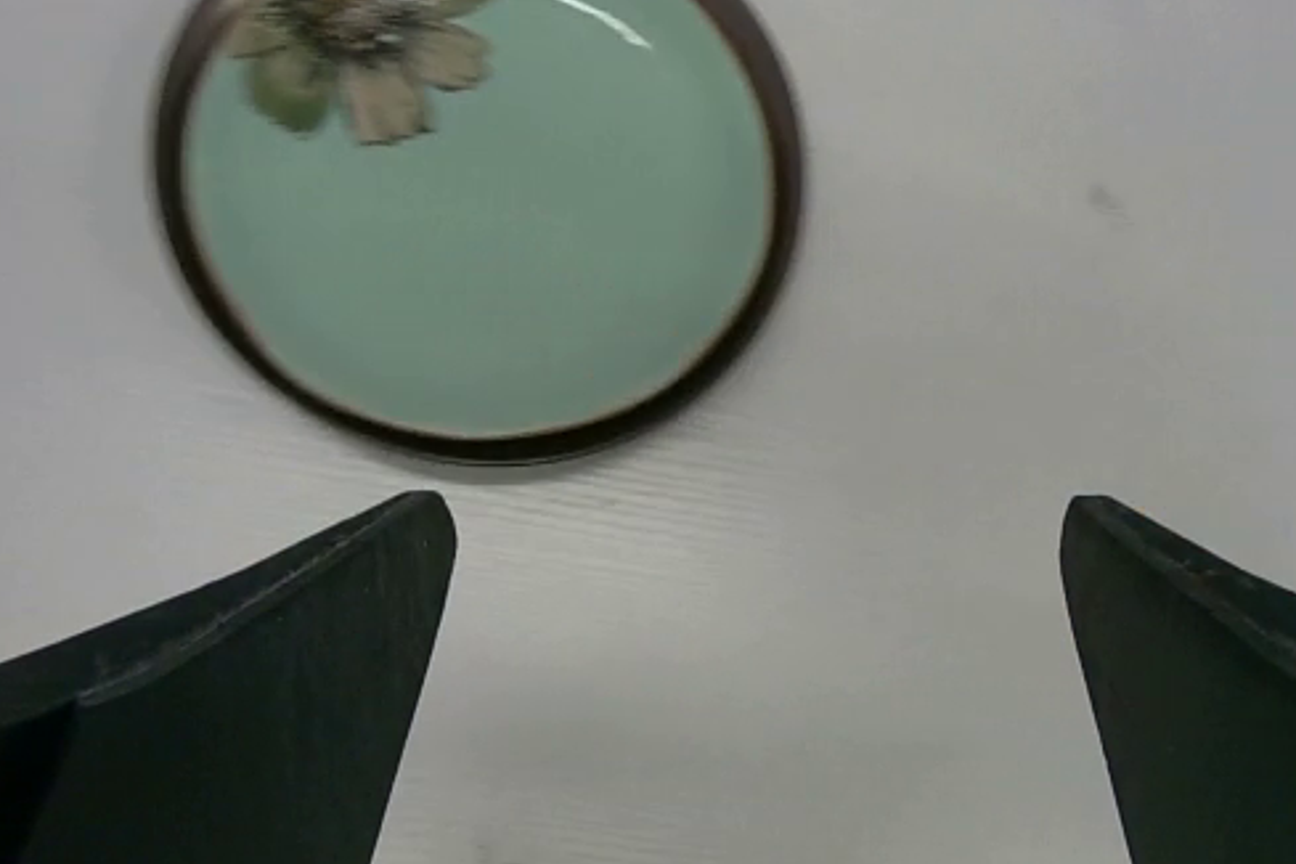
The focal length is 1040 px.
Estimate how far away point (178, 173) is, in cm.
34.0
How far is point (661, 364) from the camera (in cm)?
37.4
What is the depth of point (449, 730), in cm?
35.4
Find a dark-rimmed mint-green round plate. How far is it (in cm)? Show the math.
Position in the image: (478, 147)
Opposite edges: (173, 50), (782, 275)
Size in the image = √((782 - 173)² + (275 - 50)²) = 649 px
Real size ≈ 22.0 cm
Depth = focal length × real size / size in the image = 1040 × 22.0 / 649 = 35.3 cm
